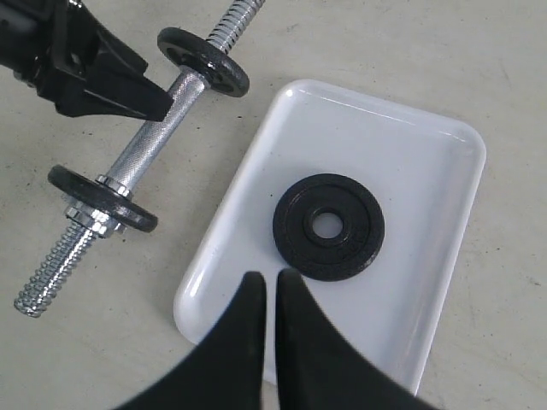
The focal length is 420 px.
Give the sideways direction in the photo in which the black plate seen at 355,235 must be moved to align with the gripper.
A) left B) right
A) left
As seen in the picture, which way should the gripper move horizontally to close the gap between itself and the white tray seen at 385,145?
A) left B) right
B) right
Does the white tray seen at 385,145 need to move down or up in the image so that it reaches the black plate seen at 355,235?
A) down B) up
A) down
